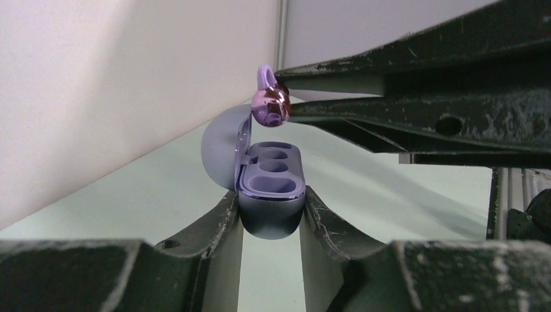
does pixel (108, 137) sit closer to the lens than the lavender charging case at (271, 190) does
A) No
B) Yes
A
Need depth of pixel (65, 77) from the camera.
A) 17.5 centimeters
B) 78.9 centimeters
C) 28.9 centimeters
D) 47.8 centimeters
D
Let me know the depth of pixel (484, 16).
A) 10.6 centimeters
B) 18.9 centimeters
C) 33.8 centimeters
A
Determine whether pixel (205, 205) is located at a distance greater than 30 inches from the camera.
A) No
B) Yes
A
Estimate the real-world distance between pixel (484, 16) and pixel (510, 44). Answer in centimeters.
1.5 centimeters
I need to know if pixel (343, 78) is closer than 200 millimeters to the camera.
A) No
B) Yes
B
